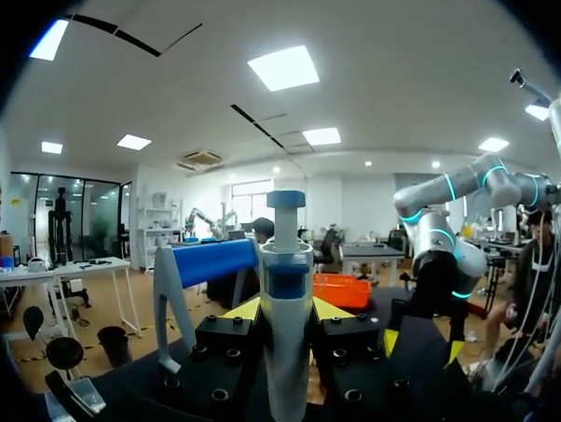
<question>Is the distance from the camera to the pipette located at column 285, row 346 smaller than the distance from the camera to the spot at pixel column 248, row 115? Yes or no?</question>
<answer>Yes.</answer>
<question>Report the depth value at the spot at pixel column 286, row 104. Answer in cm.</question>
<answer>240.6 centimeters.</answer>
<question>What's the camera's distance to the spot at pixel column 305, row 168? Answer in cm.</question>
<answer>510.8 centimeters.</answer>
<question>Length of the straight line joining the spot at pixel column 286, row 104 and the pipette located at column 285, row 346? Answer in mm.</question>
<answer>2779 millimeters.</answer>
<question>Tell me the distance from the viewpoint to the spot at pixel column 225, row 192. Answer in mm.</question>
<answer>6459 millimeters.</answer>
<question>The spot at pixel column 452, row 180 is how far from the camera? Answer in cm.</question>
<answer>50.2 centimeters.</answer>
